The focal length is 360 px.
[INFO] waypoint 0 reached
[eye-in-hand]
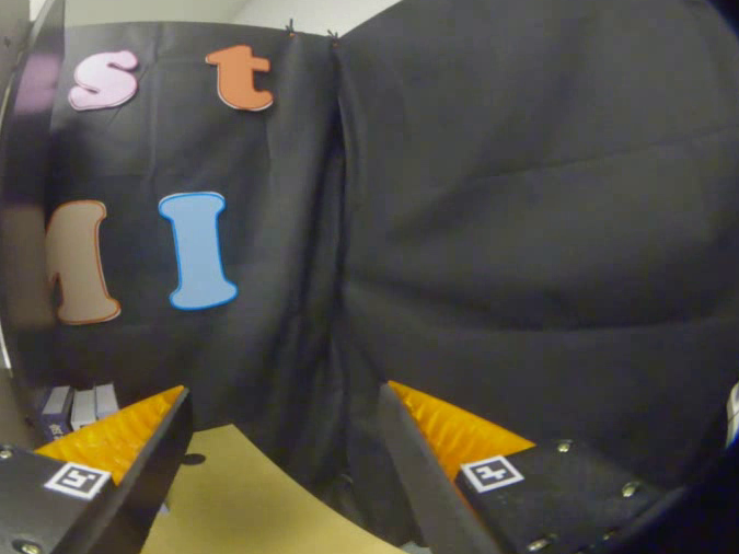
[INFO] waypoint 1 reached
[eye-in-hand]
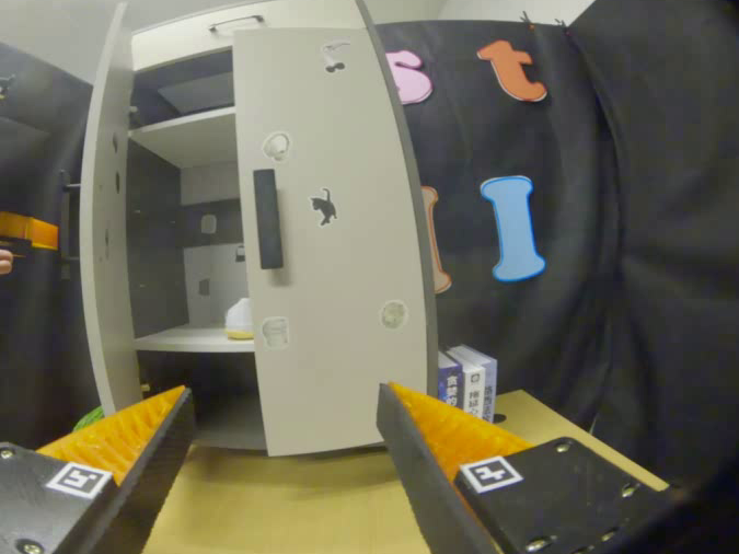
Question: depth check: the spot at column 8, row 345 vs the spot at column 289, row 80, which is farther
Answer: the spot at column 8, row 345

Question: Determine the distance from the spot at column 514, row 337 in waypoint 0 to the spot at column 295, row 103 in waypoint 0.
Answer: 879 millimetres

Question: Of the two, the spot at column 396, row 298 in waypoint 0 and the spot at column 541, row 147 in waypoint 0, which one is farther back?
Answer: the spot at column 396, row 298 in waypoint 0

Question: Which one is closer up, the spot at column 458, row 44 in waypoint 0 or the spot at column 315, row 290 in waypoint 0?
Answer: the spot at column 458, row 44 in waypoint 0

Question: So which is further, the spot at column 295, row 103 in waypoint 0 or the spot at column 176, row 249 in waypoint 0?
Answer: the spot at column 295, row 103 in waypoint 0

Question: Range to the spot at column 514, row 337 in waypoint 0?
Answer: 641 millimetres

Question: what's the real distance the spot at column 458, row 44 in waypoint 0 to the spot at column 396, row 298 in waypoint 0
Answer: 722 millimetres

